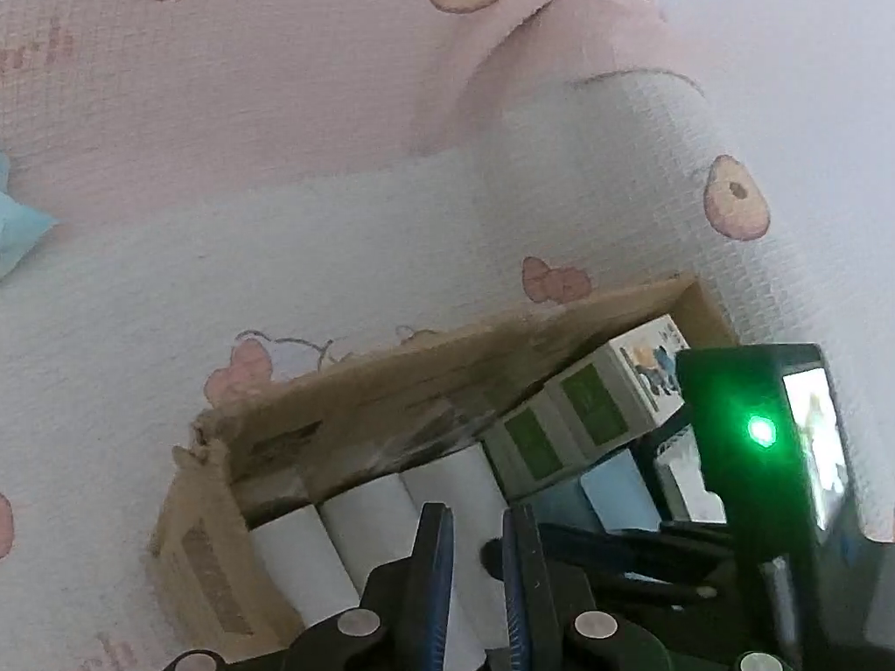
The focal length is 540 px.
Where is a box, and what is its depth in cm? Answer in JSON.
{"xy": [618, 394], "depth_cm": 24.4}
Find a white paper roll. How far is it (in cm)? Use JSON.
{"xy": [466, 497], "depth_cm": 26.6}
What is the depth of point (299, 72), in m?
0.326
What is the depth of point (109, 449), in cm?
23.3
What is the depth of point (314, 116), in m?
0.359
